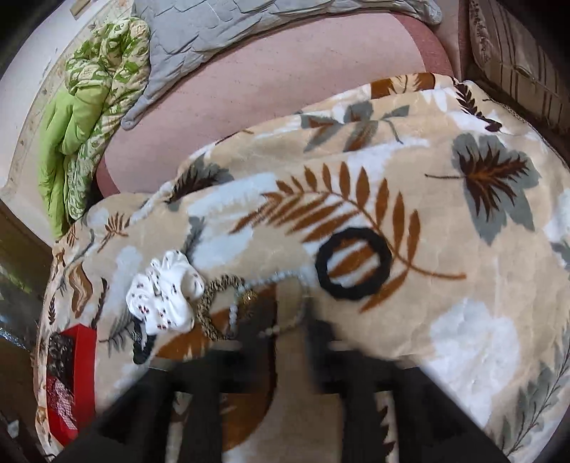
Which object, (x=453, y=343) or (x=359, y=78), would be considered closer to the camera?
(x=453, y=343)

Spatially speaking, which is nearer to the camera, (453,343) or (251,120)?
(453,343)

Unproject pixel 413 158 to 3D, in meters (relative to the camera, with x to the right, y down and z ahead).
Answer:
(0.136, -0.090, 0.181)

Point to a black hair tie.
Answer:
(352, 263)

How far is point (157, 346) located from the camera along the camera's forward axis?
0.18 metres

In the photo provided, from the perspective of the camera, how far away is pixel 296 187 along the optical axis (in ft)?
0.70

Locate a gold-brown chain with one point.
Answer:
(214, 302)

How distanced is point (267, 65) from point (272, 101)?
6.4 centimetres

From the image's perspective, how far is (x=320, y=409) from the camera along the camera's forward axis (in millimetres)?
110

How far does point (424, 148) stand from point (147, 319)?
1.050 feet

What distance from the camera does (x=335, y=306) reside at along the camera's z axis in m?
0.14

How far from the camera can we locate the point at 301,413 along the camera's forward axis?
0.372ft

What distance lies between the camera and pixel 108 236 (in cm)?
33.9

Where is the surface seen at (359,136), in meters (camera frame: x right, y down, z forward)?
(0.091, -0.128, 0.220)

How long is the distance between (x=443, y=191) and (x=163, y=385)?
225 mm

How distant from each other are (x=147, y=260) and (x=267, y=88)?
302 millimetres

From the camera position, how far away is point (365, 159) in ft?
0.66

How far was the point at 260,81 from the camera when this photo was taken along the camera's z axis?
26.0 cm

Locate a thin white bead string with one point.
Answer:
(271, 281)

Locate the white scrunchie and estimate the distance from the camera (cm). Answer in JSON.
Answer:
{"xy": [167, 292], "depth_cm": 15.8}

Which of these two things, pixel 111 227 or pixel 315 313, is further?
pixel 111 227
